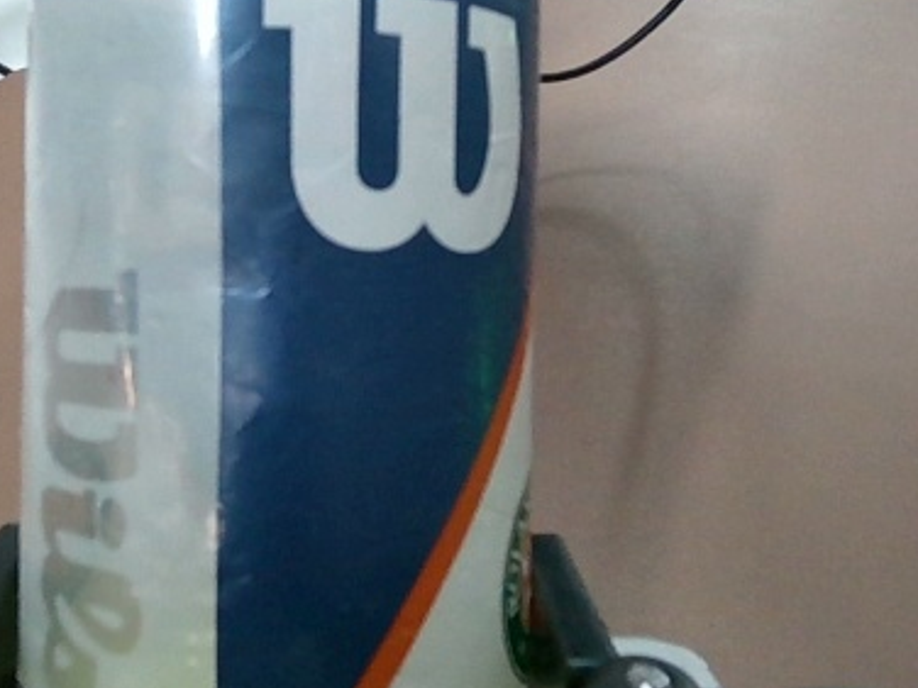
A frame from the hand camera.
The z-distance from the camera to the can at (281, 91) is 4.1 inches.
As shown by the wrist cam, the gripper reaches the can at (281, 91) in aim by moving up.
